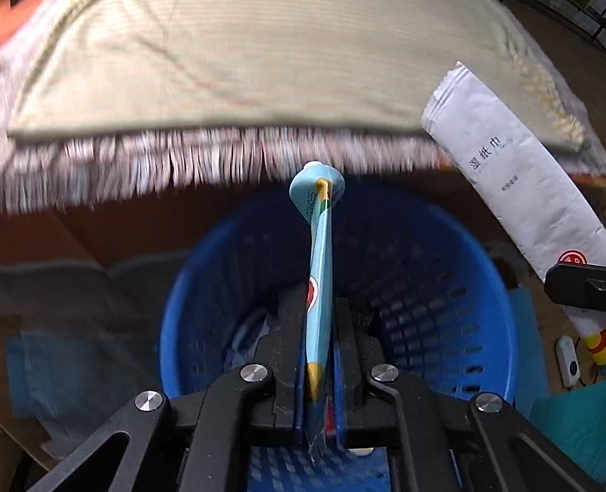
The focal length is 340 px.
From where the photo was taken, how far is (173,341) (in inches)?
7.19

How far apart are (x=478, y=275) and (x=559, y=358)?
50.1 centimetres

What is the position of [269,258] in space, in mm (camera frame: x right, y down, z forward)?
(-32, 12, 321)

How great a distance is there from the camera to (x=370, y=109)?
0.661ft

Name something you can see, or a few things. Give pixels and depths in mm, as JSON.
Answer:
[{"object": "blue perforated basket", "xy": [453, 270], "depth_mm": 270}, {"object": "beige striped cloth", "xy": [250, 22], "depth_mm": 212}, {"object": "light blue tube", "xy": [318, 259], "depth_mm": 103}]

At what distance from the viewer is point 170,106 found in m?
0.173

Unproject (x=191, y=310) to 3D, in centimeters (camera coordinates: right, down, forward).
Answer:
(-7.1, 4.2, 20.6)

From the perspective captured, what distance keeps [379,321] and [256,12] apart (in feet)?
1.195

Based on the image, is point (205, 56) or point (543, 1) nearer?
point (205, 56)

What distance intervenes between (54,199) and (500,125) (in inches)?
9.37

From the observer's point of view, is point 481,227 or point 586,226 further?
point 481,227

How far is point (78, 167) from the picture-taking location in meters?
0.155

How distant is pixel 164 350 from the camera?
17.9cm

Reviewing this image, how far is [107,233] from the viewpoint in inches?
9.19

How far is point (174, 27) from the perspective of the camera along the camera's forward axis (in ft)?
0.645

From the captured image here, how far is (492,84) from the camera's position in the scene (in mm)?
255

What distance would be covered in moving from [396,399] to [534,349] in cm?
58.5

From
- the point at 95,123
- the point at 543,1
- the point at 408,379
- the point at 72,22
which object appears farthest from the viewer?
the point at 543,1
